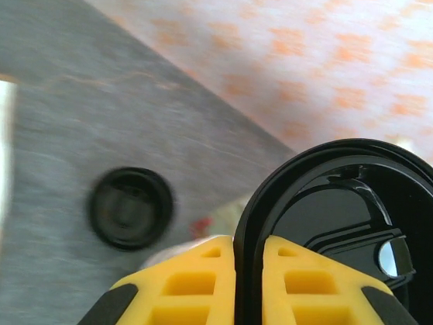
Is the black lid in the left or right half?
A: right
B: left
B
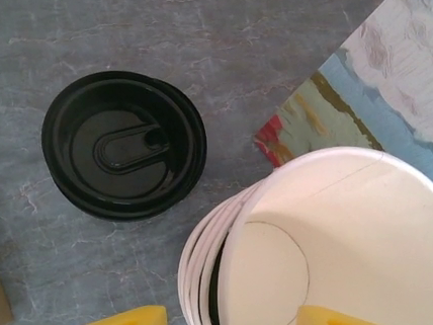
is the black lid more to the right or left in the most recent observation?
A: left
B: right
A
